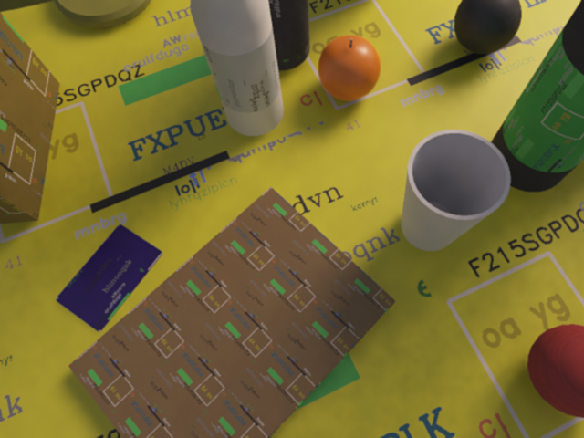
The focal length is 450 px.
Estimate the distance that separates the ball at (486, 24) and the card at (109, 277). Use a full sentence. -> The distance separating the ball at (486, 24) and the card at (109, 277) is roughly 433mm.
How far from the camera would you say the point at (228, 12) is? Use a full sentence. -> The camera sees the point at (228, 12) at a depth of 323mm.
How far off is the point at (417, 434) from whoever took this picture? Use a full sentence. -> The distance from the camera to the point at (417, 434) is 348mm.
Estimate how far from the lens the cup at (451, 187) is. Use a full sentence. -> From where the picture was taken, the cup at (451, 187) is about 388mm away.
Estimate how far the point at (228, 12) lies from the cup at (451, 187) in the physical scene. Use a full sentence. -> The point at (228, 12) lies at a distance from the cup at (451, 187) of about 230mm.
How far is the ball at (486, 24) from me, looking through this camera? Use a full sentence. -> The camera is separated from the ball at (486, 24) by 432mm.
